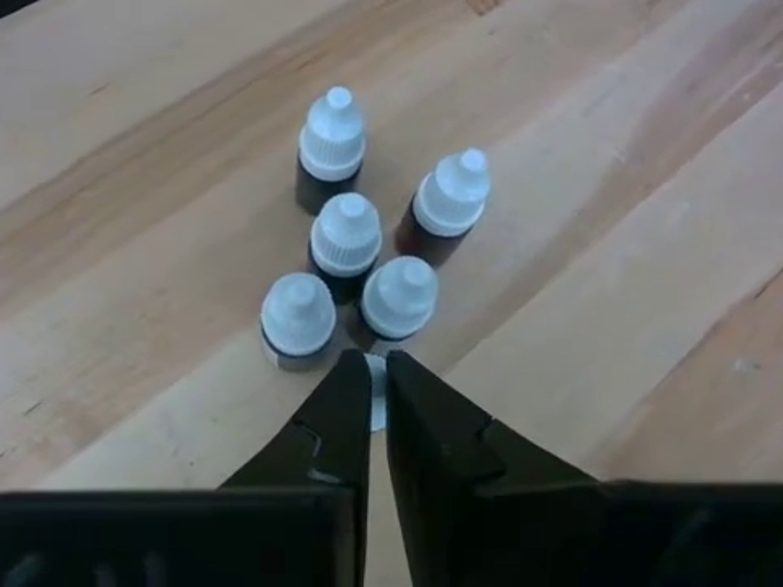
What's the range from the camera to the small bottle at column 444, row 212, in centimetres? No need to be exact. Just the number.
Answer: 13
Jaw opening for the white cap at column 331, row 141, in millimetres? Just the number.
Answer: 16
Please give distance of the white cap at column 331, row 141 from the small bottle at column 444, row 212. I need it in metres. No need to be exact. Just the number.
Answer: 0.03
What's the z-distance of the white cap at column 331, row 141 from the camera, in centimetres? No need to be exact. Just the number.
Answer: 13
